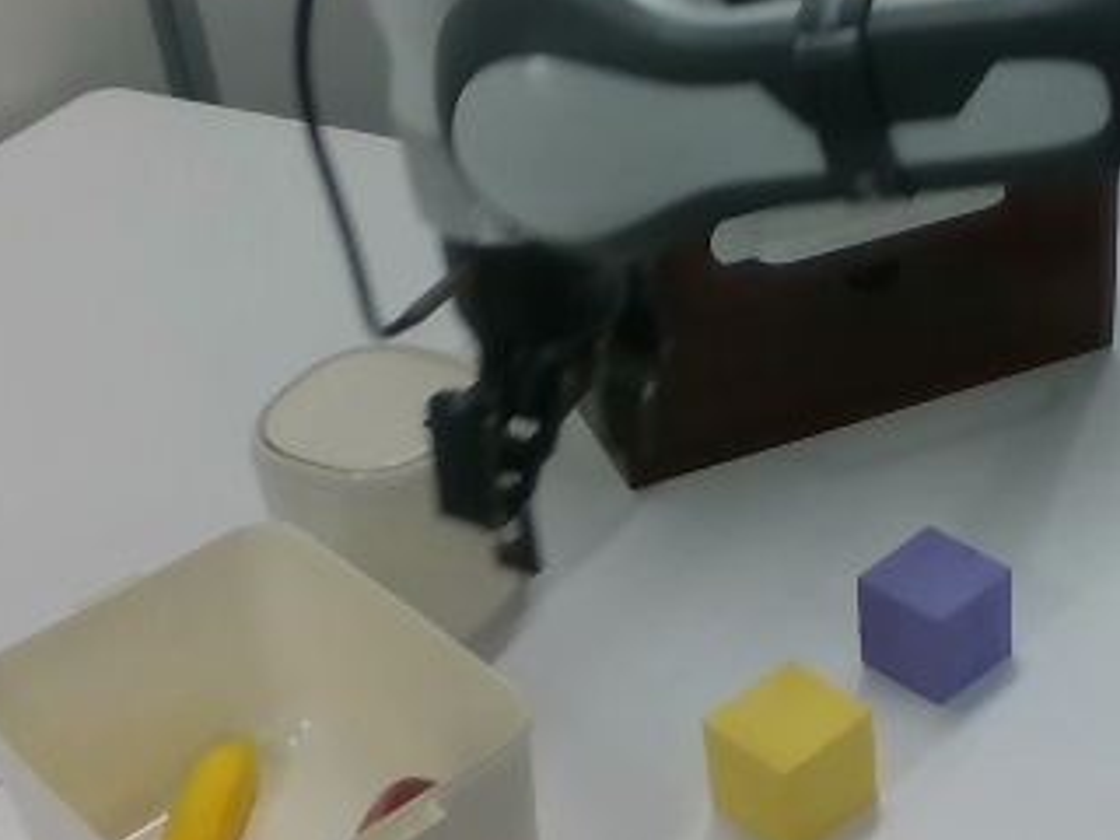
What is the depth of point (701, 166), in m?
0.654
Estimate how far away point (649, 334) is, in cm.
96.0
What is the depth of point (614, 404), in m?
0.969
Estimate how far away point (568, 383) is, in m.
0.882
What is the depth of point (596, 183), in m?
0.662
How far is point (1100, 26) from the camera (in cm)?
59.6
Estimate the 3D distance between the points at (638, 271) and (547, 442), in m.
0.094
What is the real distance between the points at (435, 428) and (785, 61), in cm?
28.9
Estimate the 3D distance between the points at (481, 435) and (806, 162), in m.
0.253
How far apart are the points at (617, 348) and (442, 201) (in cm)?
13.1
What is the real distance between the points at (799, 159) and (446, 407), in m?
0.260
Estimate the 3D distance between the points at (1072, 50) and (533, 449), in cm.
35.4
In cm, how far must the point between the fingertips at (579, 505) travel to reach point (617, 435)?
4.4
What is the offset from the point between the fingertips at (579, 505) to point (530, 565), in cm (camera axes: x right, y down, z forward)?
-1.9, 2.3, -4.0
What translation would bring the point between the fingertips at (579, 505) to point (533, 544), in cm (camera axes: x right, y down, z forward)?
-1.7, 1.3, -4.7
